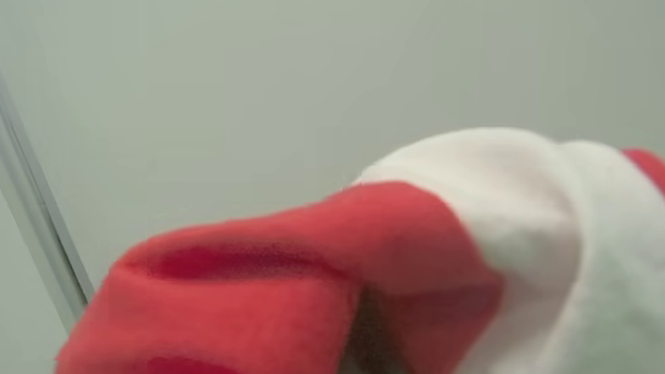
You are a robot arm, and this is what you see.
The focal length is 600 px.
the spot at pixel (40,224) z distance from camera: 958 millimetres
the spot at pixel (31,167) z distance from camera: 992 millimetres
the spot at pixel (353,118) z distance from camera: 842 millimetres
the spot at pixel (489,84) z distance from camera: 782 millimetres
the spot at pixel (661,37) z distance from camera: 717 millimetres
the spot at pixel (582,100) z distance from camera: 749 millimetres
